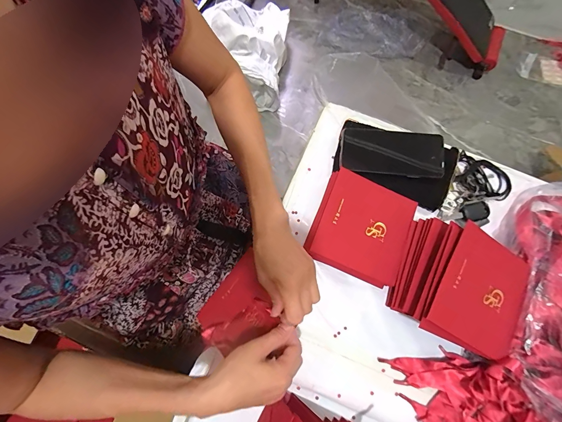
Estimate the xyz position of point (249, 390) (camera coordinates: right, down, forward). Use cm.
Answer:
(-3.3, 18.8, 29.6)

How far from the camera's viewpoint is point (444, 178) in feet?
1.482

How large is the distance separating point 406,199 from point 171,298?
0.410m

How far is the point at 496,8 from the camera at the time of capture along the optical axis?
1427 millimetres

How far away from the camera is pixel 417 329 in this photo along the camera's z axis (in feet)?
1.411

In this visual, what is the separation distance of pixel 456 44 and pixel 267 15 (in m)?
0.920

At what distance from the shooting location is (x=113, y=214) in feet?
0.774

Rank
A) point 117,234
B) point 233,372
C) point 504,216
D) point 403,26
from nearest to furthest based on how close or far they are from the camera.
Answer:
point 117,234
point 233,372
point 504,216
point 403,26

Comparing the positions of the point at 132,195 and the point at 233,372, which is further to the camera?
the point at 233,372

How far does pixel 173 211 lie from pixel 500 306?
1.420 feet

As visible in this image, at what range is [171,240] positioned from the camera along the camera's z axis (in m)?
0.329

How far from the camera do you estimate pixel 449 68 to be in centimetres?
144.7

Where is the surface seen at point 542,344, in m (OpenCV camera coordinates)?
(0.332, 0.170, 0.357)

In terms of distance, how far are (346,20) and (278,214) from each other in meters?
1.526

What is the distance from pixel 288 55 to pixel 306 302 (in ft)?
4.932

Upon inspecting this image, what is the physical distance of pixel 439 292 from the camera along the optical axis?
0.354m

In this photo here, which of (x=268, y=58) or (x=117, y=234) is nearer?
(x=117, y=234)

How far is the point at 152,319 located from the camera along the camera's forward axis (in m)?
0.462

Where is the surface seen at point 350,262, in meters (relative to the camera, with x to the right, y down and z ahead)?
(0.102, 0.075, 0.414)

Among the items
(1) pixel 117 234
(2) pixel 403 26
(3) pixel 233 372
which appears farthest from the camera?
(2) pixel 403 26

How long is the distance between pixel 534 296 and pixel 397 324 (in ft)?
0.589

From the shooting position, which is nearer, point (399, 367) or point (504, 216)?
point (399, 367)

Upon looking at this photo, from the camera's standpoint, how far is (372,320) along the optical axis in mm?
435
